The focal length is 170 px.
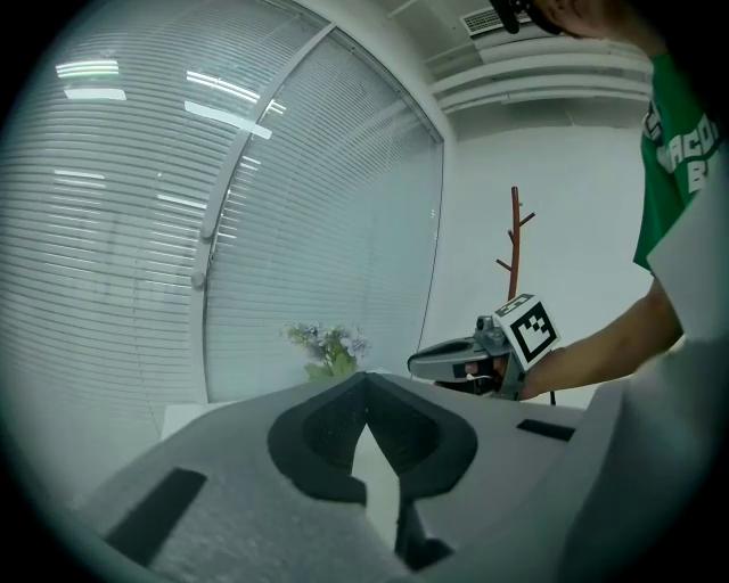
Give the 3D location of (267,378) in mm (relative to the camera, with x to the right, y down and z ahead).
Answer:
(-285, 266, 440)

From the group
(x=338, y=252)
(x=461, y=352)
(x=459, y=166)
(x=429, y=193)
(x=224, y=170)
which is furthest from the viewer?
(x=459, y=166)

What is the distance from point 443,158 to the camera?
102.0cm

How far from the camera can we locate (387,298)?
0.770 m

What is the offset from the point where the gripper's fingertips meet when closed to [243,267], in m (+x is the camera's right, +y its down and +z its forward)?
(-0.304, -0.109, 0.264)

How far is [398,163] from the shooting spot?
0.715m

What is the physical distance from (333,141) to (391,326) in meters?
0.801

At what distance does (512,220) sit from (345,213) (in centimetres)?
114.1

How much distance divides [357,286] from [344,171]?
0.417m

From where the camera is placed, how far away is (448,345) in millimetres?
236

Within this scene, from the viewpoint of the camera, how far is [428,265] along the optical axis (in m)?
1.009

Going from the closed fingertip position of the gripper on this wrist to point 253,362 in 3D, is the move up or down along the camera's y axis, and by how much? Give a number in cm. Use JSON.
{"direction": "down", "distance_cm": 15.1}

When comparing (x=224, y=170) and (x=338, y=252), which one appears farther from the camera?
(x=338, y=252)

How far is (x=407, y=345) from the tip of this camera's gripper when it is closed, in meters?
0.918

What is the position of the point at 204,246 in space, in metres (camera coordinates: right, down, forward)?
(-0.350, -0.095, 0.294)

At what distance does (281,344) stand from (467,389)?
468 mm

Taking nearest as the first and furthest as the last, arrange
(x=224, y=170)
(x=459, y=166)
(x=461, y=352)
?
(x=461, y=352), (x=224, y=170), (x=459, y=166)

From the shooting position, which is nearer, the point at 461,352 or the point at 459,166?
the point at 461,352

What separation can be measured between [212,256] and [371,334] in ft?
2.041

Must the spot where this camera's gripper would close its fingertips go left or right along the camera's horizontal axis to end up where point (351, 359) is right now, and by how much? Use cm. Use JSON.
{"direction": "left", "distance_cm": 2.9}

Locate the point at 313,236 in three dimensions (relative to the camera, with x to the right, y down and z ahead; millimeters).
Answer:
(-147, -160, 494)

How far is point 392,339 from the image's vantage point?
0.838 metres

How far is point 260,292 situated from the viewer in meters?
0.410

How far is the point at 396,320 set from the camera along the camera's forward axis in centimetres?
84.1

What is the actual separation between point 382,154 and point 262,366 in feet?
3.018

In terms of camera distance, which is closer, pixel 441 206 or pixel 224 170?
pixel 224 170

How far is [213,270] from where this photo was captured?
1.066 ft
